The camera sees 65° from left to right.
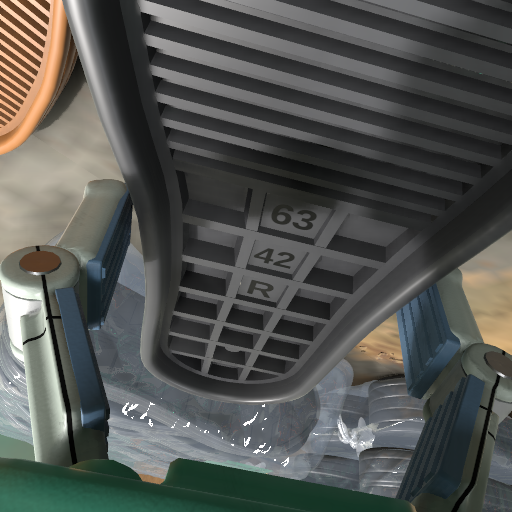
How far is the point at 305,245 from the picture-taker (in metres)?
0.118

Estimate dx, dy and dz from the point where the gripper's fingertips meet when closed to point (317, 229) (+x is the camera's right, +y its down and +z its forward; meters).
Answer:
(0.012, -0.009, -0.013)

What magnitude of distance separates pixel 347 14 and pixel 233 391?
182 mm

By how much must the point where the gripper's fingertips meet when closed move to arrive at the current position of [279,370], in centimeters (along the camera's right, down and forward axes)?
(0.6, 5.5, 6.8)

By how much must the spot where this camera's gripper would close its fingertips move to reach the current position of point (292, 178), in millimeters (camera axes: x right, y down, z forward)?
(4, -20, -28)

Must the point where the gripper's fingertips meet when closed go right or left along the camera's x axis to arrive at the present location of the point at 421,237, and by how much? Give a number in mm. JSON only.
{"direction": "right", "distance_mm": 40}

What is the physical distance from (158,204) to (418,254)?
7.2 centimetres

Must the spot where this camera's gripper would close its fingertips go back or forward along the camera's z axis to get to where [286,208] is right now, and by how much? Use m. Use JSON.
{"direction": "back", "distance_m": 0.018}

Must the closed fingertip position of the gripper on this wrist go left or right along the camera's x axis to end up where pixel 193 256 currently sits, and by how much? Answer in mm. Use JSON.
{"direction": "left", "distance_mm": 26}

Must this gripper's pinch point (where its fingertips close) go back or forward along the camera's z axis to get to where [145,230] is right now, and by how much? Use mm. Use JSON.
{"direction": "back", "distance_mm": 20}

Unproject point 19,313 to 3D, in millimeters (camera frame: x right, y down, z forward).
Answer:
(-48, 12, 81)

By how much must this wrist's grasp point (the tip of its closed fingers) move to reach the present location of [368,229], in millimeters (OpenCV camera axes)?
(27, -9, -12)

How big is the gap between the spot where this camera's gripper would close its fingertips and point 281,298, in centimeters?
2.1

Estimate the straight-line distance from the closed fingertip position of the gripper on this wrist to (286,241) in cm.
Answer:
1.1

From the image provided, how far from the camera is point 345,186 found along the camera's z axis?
98 mm

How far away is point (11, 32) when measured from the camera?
6.62 inches

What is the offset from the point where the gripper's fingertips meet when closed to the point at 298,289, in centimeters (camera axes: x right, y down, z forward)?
(1.0, 1.1, 2.0)

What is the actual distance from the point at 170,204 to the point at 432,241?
72 millimetres

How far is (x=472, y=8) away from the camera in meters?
0.067

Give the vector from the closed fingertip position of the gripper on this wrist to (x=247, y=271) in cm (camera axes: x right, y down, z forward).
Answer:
(-0.8, 0.4, 0.5)
